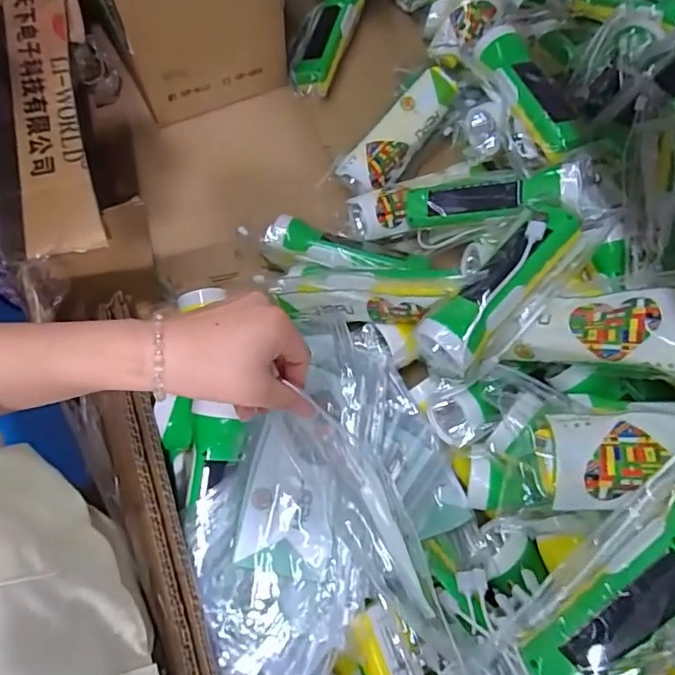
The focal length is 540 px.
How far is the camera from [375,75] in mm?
687

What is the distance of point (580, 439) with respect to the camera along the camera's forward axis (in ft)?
1.190

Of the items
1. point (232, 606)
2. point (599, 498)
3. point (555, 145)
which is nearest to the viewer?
point (599, 498)

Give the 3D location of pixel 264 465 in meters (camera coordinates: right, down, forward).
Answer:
(-0.059, 0.103, 0.441)

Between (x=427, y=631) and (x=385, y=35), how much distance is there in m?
0.689

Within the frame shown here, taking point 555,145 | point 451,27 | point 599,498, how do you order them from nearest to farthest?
1. point 599,498
2. point 555,145
3. point 451,27

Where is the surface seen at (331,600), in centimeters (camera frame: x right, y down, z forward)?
(-0.5, 19.3, 40.7)

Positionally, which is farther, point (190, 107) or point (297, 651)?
point (190, 107)

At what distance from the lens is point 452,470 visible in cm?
48.3

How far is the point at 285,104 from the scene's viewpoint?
65.8 centimetres

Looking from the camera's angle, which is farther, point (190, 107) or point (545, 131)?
point (190, 107)

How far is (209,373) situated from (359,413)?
19.0 cm

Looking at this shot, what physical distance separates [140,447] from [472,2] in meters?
0.599

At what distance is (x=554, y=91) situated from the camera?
1.870ft

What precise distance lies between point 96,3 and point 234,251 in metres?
0.274

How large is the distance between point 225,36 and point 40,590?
544mm

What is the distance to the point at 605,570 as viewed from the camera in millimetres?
345

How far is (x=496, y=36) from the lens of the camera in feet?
1.816

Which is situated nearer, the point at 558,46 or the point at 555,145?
the point at 555,145

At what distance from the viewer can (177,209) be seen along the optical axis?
618 mm

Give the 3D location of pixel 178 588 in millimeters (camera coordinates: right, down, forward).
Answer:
(-112, 176, 387)

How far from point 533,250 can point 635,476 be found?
0.189 meters

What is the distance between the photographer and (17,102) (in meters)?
0.440
